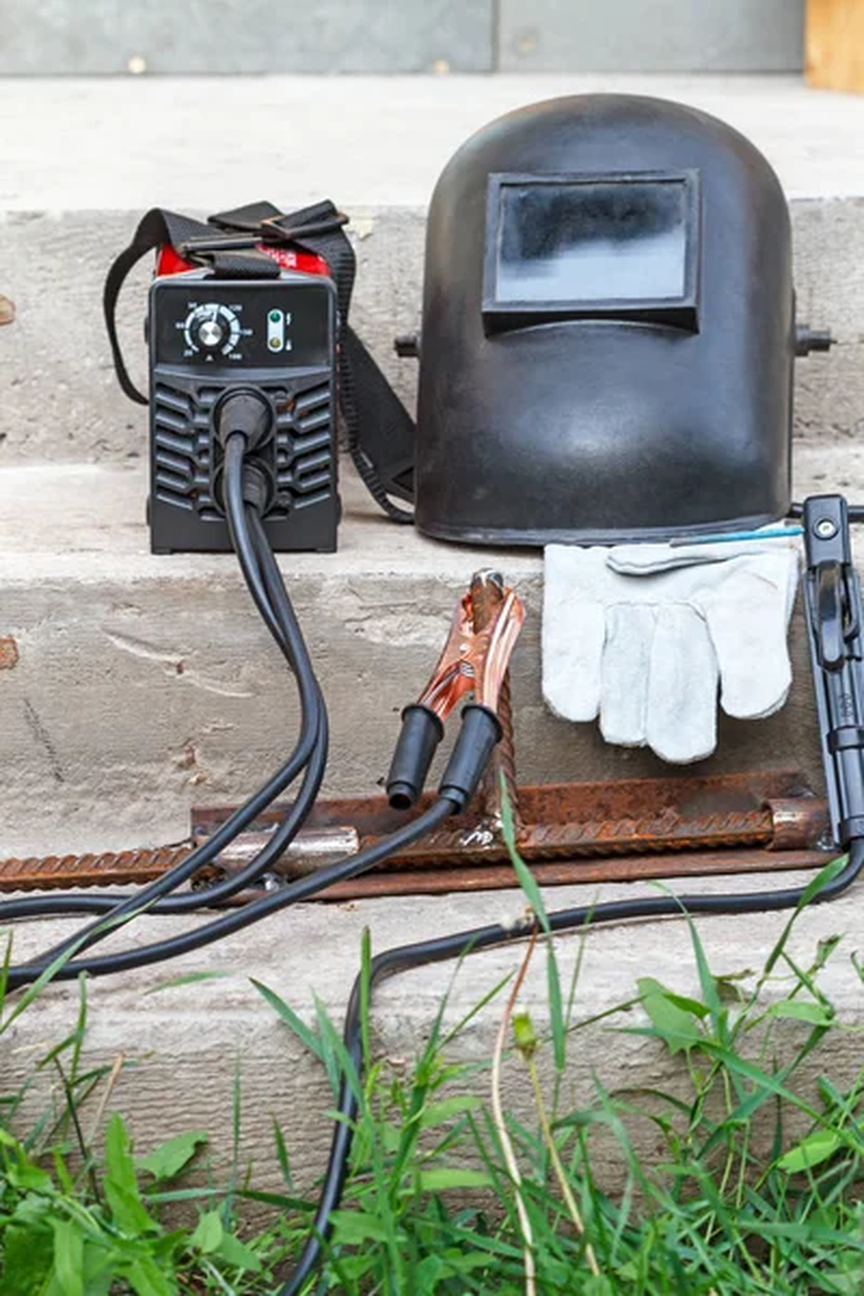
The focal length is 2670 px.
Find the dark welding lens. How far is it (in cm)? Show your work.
Position in the image: (592, 240)
Edges: (497, 247), (685, 236)
Apparent size = √((685 − 497)² + (247 − 236)²) = 188 px
Physical size ≈ 12.2 cm
Distance = focal length × physical size / apparent size = 2670 × 12.2 / 188 = 173.3 cm
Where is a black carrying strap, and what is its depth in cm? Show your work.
Position in the image: (353, 357)
Edges: (158, 208), (413, 493)
Apparent size = √((413 − 158)² + (493 − 208)²) = 382 px
Physical size ≈ 25.8 cm
Distance = focal length × physical size / apparent size = 2670 × 25.8 / 382 = 180.3 cm
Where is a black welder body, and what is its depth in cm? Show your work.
Position in the image: (260, 366)
Edges: (230, 549), (243, 281)
Apparent size = √((243 − 230)² + (549 − 281)²) = 268 px
Physical size ≈ 17.0 cm
Distance = focal length × physical size / apparent size = 2670 × 17.0 / 268 = 169.4 cm
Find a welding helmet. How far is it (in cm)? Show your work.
Position in the image: (603, 329)
Edges: (577, 541), (633, 96)
Apparent size = √((633 − 577)² + (541 − 96)²) = 449 px
Physical size ≈ 29.0 cm
Distance = focal length × physical size / apparent size = 2670 × 29.0 / 449 = 172.4 cm
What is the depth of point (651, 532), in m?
1.715
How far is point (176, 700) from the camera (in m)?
1.720
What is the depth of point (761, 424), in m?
1.737
